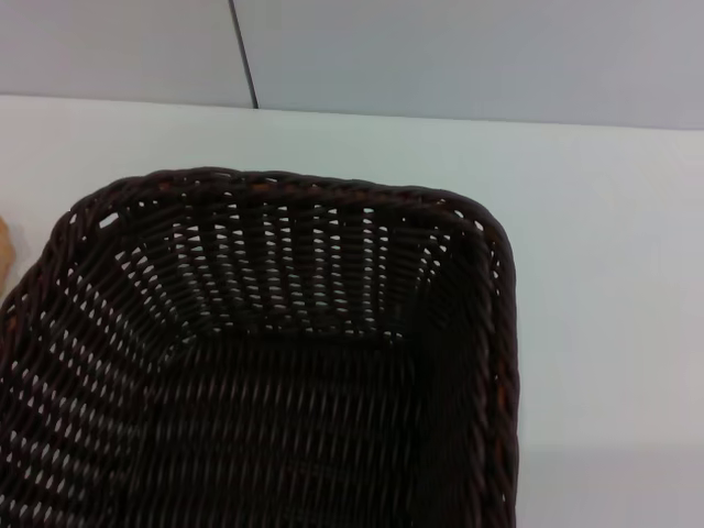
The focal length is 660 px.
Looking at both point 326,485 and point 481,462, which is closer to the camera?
point 481,462

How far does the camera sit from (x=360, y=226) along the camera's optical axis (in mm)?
301

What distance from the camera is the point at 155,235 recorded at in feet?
1.046

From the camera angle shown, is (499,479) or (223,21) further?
(223,21)

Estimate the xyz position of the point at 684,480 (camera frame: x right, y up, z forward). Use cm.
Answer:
(14.8, -9.7, 30.5)

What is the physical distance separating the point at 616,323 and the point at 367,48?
22.8 centimetres

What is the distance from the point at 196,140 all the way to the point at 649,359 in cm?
32.2

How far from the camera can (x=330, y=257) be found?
31.7cm

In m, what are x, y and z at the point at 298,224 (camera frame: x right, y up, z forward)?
(-0.028, 0.019, 0.307)

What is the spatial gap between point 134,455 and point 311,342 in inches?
4.02

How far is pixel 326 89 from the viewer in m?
0.464

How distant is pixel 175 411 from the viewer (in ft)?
1.100

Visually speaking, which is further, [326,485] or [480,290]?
[326,485]

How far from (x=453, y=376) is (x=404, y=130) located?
0.233 m

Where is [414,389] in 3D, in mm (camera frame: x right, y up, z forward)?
(28, -63, 336)

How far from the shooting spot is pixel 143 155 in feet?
1.520

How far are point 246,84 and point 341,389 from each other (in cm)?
24.3

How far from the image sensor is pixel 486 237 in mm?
274

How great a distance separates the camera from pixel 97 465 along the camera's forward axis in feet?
0.988

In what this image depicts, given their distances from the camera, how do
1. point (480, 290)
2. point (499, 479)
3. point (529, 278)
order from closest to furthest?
point (499, 479)
point (480, 290)
point (529, 278)

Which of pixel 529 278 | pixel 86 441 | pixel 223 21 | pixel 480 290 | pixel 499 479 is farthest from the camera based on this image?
pixel 223 21

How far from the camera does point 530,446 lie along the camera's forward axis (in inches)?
12.56

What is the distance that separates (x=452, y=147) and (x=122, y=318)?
0.243 meters
